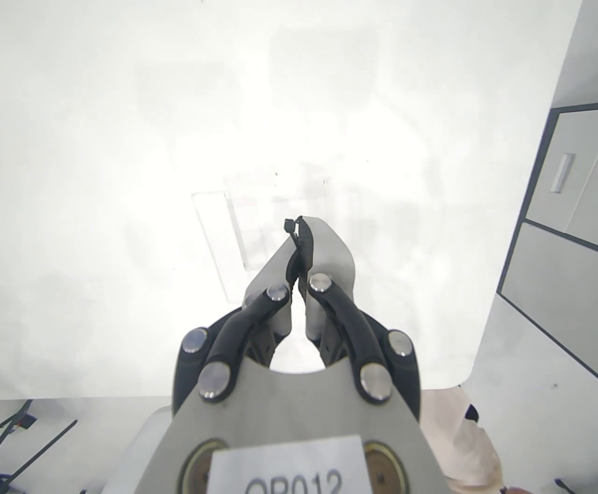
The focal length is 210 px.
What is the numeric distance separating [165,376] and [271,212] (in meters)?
0.290

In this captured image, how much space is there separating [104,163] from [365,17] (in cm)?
21.9

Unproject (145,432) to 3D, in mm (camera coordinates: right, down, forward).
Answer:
(-351, 424, 436)

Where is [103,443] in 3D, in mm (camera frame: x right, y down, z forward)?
(-1798, 1816, 1755)

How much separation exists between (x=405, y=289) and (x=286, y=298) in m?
0.167

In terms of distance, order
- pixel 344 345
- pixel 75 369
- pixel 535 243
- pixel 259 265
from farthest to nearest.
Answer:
1. pixel 535 243
2. pixel 75 369
3. pixel 259 265
4. pixel 344 345

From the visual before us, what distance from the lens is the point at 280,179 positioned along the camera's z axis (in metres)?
0.171

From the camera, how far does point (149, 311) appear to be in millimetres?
239

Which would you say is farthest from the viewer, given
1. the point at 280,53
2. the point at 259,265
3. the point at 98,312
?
the point at 98,312

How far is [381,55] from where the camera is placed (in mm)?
135

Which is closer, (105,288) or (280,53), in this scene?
(280,53)

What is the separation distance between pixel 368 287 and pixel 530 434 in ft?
8.930

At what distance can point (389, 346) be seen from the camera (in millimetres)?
70

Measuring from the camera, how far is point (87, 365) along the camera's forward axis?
11.19 inches

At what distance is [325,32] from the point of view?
13.1 centimetres

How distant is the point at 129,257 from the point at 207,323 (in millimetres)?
107

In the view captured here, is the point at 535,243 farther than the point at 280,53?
Yes

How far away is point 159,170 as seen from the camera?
17.1cm

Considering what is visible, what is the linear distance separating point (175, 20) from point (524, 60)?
0.222 m

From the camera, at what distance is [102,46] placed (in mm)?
136

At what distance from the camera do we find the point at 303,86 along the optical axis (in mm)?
143

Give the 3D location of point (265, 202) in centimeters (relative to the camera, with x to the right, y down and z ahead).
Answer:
(-4.1, -2.5, 17.9)

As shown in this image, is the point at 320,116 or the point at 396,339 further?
the point at 320,116
